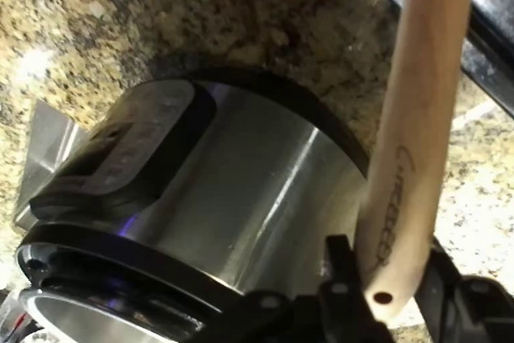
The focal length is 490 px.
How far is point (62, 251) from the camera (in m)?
0.299
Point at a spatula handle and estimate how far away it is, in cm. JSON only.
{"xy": [417, 115], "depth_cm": 14.5}
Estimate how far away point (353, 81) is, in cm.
35.4
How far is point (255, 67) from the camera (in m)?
0.377
